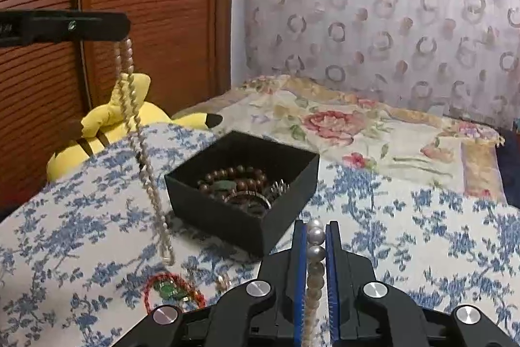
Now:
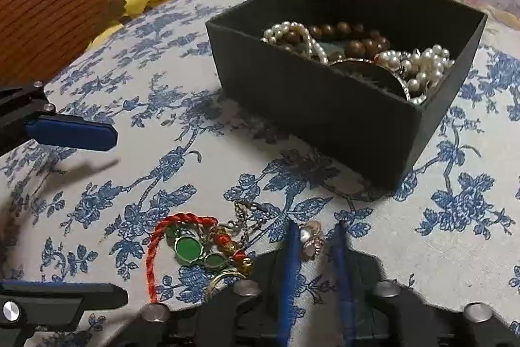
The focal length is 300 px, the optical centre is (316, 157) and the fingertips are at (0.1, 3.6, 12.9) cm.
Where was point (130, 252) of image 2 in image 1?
[133, 296]
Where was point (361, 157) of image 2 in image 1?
[245, 242]
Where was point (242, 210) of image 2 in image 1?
[191, 272]
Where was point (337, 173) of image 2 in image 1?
[236, 252]
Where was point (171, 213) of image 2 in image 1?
[154, 275]
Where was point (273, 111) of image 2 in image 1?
[201, 224]
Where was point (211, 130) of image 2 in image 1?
[169, 234]
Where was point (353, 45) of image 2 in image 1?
[241, 184]
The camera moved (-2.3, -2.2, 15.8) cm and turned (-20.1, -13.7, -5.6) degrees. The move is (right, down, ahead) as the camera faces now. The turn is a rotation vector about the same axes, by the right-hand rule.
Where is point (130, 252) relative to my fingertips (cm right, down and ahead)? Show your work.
In image 1: (133, 296)
Lens distortion: too large to triangulate
Depth ≈ 12.5 cm
Right of the camera ≈ -9.4 cm
Down from the camera ≈ 4.8 cm
Offset = (right, down, depth) - fingertips = (-9.4, 4.8, 12.5) - (0.1, 3.6, 12.9) = (-9.5, 1.2, -0.4) cm
Between the fingers? no
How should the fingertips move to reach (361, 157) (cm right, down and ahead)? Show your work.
In image 1: (245, 242)
Lens distortion: too large to triangulate
Depth ≈ 14.2 cm
Right of the camera = (x - centre x) · depth / focal length = (361 - 316) · 14.2 / 300 = 2.1 cm
Down from the camera = (y - centre y) · depth / focal length = (157 - 157) · 14.2 / 300 = 0.0 cm
Offset = (right, down, depth) - fingertips = (2.1, 0.0, 14.2) - (0.1, 3.6, 12.9) = (2.0, -3.6, 1.3) cm
Between the fingers? no
